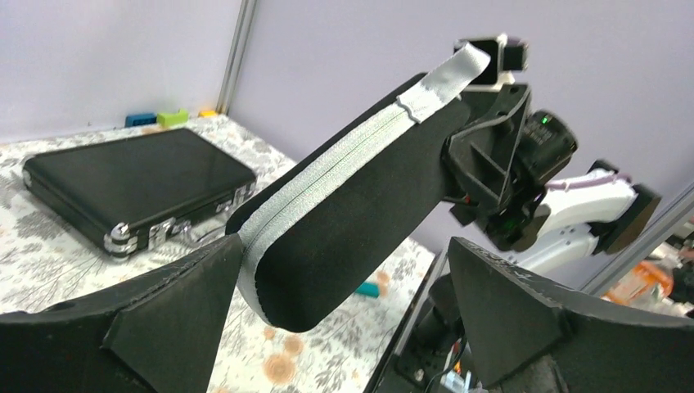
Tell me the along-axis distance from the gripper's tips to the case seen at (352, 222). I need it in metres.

Roughly 0.018 metres.

